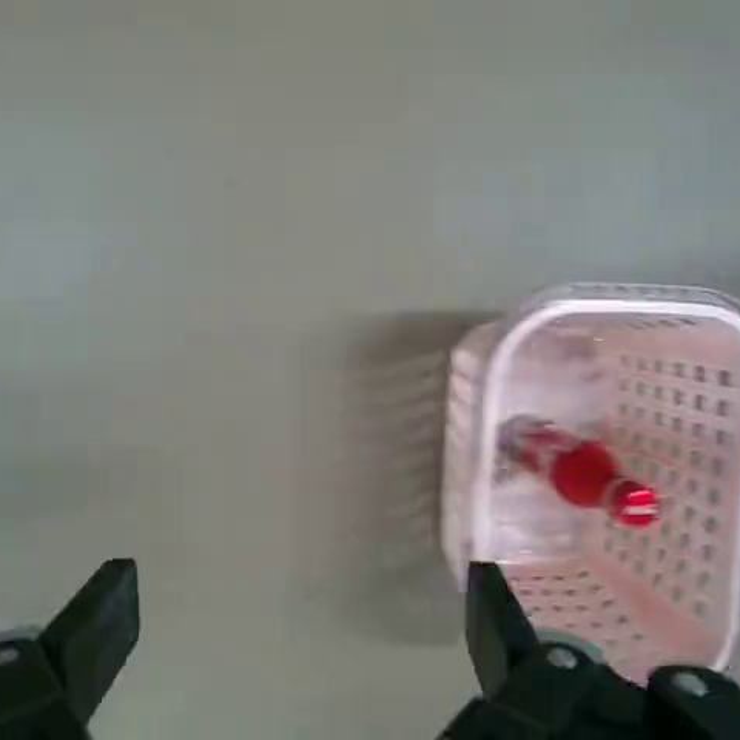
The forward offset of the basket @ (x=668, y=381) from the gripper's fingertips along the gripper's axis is 320 mm.
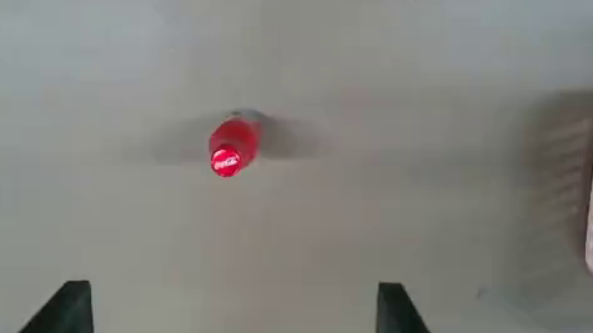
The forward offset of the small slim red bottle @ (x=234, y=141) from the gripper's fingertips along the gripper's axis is 313 mm.
